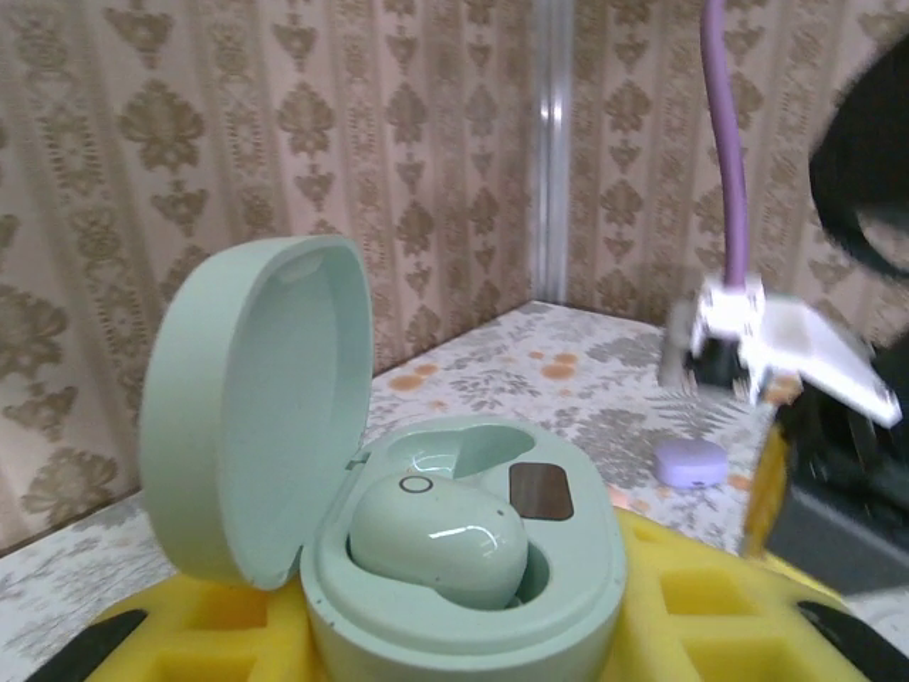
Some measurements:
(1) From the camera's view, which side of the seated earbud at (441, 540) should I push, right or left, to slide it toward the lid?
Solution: right
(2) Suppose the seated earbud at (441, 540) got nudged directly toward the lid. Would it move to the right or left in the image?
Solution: left
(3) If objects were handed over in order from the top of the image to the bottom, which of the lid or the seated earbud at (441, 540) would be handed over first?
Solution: the lid
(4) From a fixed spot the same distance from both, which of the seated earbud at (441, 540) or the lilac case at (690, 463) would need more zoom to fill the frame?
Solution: the seated earbud
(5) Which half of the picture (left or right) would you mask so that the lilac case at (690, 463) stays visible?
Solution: left
